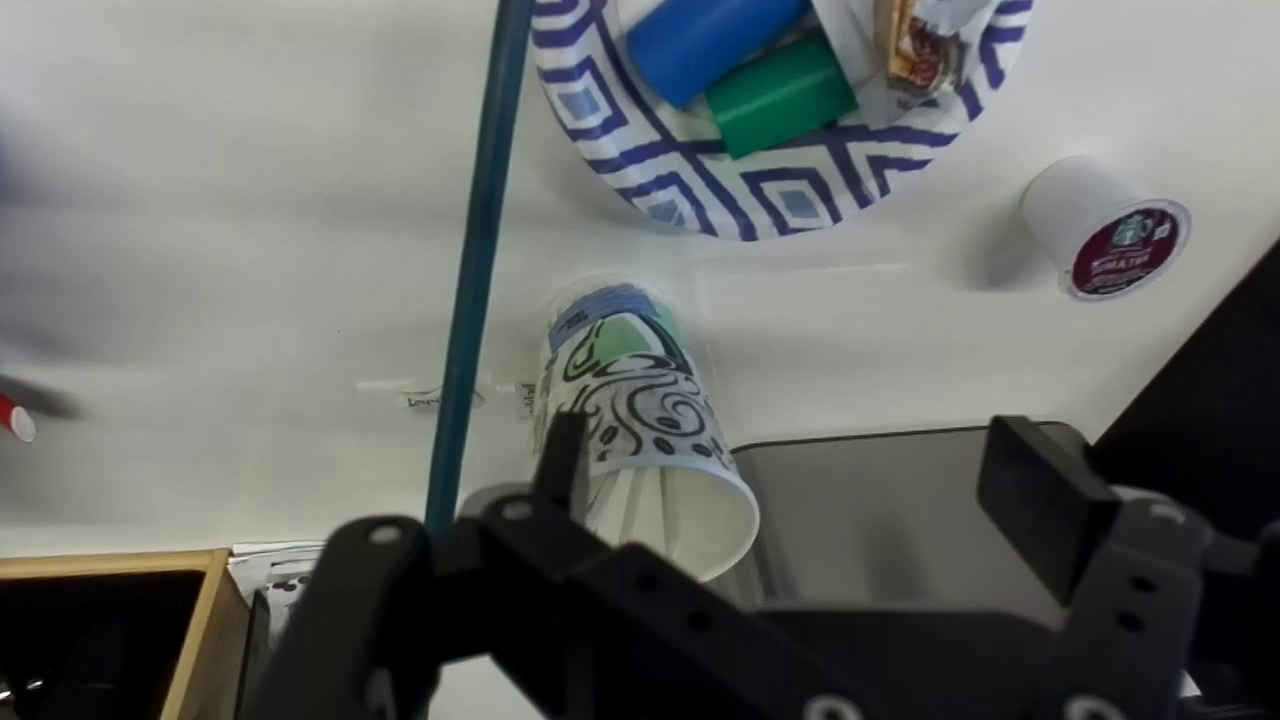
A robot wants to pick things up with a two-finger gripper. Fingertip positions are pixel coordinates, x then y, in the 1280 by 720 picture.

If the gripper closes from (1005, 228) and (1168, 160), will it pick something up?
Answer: Yes

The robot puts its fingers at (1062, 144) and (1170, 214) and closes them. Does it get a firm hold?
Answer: Yes

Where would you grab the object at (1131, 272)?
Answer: [[1009, 268], [1168, 147]]

